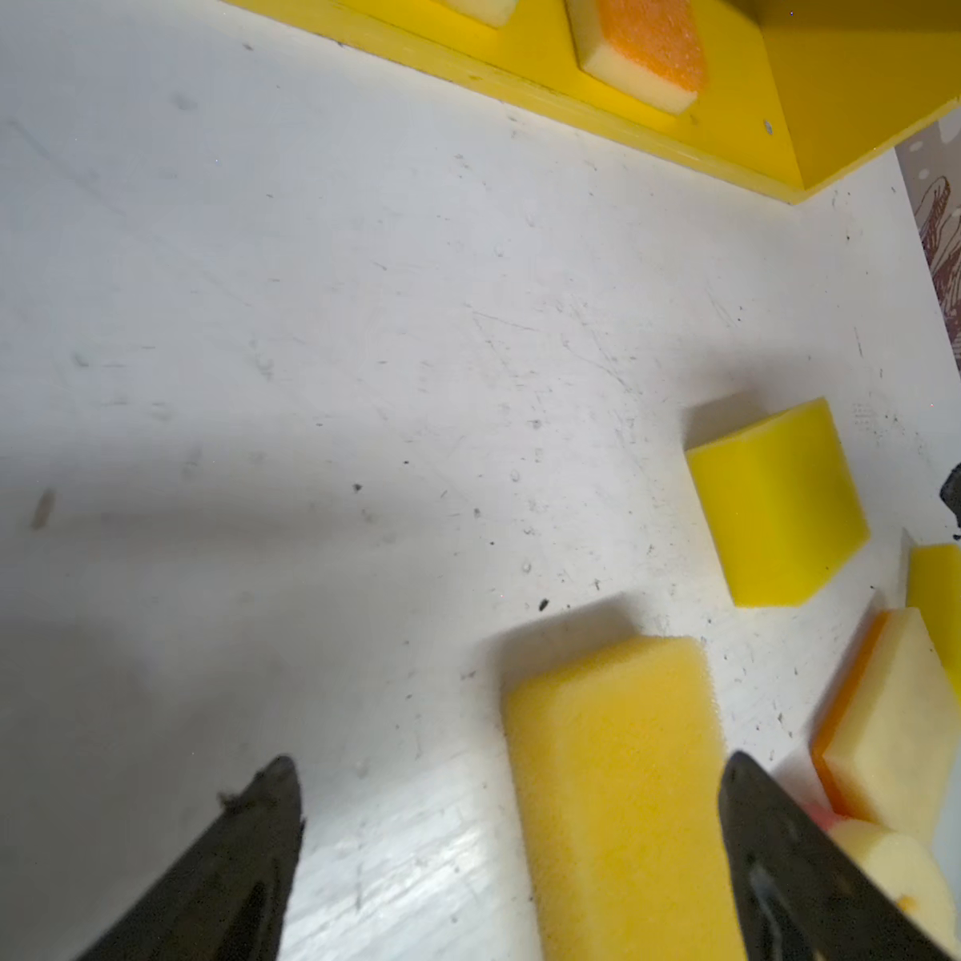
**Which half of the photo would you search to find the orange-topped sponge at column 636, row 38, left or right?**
right

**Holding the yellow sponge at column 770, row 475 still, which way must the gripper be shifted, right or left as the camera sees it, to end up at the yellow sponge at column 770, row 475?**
right

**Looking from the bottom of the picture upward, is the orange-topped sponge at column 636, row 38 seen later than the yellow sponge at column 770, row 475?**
yes

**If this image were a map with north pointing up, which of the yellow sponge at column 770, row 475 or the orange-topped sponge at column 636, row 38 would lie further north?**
the orange-topped sponge

